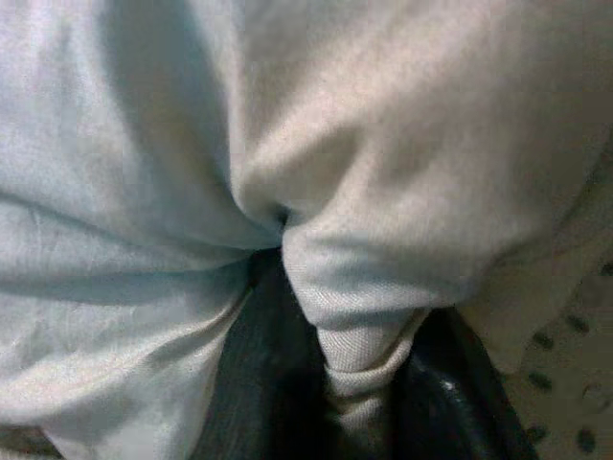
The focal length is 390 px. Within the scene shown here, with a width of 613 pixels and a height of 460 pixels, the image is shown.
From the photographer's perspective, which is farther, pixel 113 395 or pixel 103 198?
pixel 113 395

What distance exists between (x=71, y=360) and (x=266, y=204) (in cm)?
6.3

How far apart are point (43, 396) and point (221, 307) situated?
4.6 centimetres

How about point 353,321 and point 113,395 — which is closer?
point 353,321

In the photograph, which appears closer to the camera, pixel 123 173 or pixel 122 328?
pixel 123 173

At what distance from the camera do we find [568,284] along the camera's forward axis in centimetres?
8.1

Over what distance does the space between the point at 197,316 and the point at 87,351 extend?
0.087 ft

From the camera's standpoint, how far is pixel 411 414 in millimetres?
64

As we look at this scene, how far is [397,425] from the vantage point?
0.220 feet

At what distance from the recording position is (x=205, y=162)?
0.06 metres

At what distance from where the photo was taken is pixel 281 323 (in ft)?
0.21

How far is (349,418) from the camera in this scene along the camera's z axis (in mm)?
66

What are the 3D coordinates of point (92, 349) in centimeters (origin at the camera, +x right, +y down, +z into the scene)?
(-4.7, 2.7, 8.6)

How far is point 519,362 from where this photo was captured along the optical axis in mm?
92

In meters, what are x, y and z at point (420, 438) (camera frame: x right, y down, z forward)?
(0.018, 0.034, 0.062)

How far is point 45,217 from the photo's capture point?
0.232 ft

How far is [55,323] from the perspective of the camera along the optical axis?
0.09 metres

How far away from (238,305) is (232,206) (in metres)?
0.03

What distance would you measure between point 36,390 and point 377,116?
0.10m

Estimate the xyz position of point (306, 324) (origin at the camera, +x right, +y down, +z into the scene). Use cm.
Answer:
(0.0, 1.6, 6.6)
